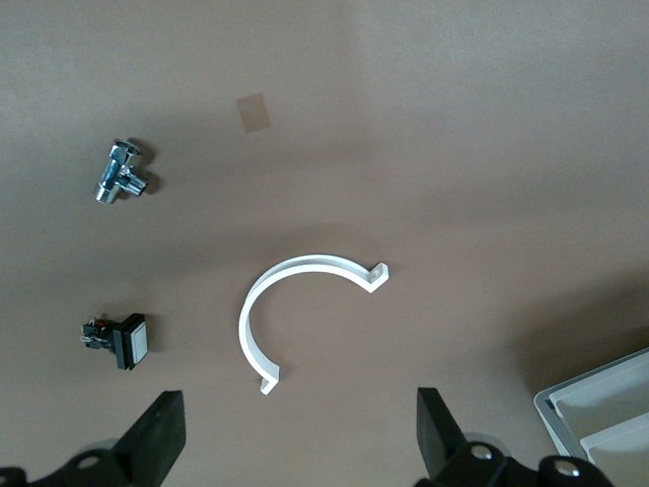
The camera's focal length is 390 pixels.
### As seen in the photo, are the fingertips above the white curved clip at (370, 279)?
nope

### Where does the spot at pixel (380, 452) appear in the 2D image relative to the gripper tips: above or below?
below

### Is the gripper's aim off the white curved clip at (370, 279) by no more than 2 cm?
nope

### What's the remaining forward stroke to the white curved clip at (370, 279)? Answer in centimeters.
22.9 cm

